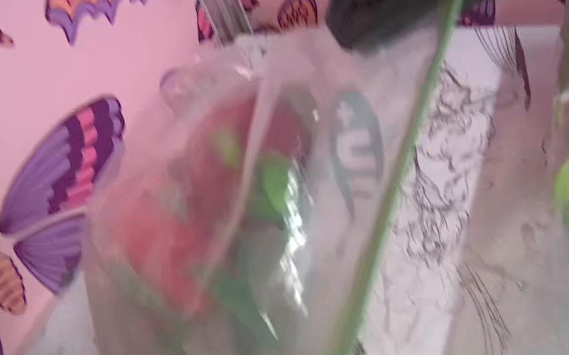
(1) From the camera, how far is the point at (211,17)?
Solution: 63.1 cm
(2) Give me the depth of the point at (369,46).
Solution: 15.1 cm
(3) Which object, the point at (432,71) or the point at (434,338), has more distance to the camera?
Solution: the point at (434,338)
(4) Which is closer: the point at (92,73), the point at (566,173)?
Solution: the point at (566,173)
(5) Guess how far the point at (12,198) is from the lens.
Solution: 43.0 cm
(6) dist the point at (566,173) to the point at (12,198)?
Solution: 45.0 cm
